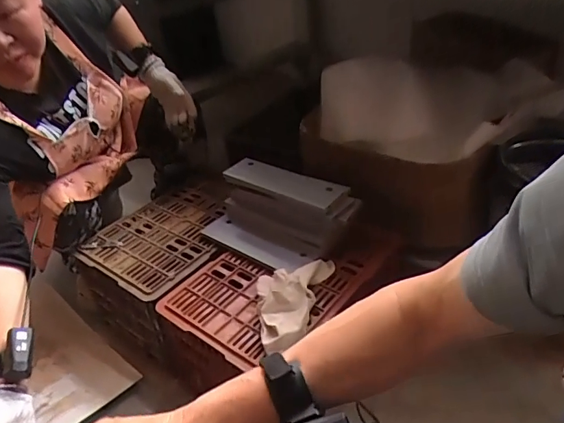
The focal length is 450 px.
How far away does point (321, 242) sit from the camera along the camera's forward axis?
2.902 feet

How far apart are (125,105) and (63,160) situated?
0.848ft

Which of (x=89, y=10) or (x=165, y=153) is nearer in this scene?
(x=89, y=10)

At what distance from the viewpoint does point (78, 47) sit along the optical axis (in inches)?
31.82

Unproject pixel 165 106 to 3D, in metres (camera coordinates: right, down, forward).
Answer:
(-0.268, -0.242, 1.036)

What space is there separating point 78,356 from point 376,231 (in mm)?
732

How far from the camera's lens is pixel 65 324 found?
1115 mm

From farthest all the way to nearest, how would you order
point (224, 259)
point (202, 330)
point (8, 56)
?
point (224, 259) → point (202, 330) → point (8, 56)

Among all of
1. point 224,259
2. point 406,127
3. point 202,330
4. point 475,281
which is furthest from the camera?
point 406,127

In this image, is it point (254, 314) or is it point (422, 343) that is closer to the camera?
point (422, 343)

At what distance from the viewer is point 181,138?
1.116 metres

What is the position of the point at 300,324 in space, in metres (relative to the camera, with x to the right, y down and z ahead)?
(0.031, 0.184, 0.732)

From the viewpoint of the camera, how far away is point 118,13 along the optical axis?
37.31 inches

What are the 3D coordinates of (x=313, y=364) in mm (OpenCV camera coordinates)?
(29, 144, 423)

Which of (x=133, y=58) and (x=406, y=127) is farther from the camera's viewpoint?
(x=406, y=127)

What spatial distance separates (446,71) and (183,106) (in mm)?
614

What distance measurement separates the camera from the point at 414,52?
0.919 m

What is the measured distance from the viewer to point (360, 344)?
416 millimetres

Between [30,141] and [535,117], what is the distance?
3.080 feet

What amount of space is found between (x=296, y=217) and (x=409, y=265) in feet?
0.866

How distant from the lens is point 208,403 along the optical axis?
0.412 metres

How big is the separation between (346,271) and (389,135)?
521 millimetres

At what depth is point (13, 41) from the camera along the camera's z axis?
2.026ft
